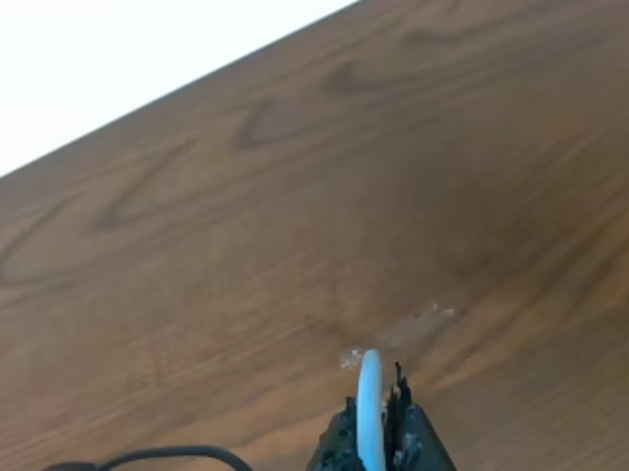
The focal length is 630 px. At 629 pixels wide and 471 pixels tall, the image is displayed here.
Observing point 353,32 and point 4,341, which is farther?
point 353,32

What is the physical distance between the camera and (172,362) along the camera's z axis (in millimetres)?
462

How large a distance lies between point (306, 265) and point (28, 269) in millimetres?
247

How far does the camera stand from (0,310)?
53.5 centimetres

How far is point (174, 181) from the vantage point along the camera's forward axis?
1.773 ft

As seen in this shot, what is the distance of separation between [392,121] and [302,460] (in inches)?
10.31

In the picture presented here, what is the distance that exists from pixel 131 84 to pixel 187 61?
0.177ft

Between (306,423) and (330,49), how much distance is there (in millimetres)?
320

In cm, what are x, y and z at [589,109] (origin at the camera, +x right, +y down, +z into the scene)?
(20.2, -9.2, 44.7)

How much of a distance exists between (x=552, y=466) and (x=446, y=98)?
0.28 m

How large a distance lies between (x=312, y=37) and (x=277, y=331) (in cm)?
27.4

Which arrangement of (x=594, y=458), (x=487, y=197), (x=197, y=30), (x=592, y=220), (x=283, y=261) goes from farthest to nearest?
(x=197, y=30) → (x=283, y=261) → (x=487, y=197) → (x=592, y=220) → (x=594, y=458)

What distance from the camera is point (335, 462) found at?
77 mm

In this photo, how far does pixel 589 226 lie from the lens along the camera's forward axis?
1.338 feet

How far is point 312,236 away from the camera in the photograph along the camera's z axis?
473mm

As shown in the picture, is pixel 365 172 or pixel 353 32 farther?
pixel 353 32

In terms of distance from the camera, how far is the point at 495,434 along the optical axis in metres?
0.37

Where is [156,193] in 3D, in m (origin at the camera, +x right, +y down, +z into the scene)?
(-0.130, -0.035, 0.541)

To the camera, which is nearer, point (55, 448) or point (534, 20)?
point (55, 448)

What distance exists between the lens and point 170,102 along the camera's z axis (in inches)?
23.11

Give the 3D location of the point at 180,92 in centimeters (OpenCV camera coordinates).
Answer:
(-12.1, -13.1, 58.9)

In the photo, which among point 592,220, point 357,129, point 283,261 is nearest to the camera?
point 592,220

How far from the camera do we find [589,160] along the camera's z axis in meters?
0.43
